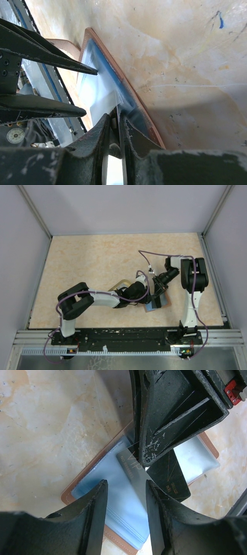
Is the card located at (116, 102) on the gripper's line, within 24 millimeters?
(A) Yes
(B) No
(A) Yes
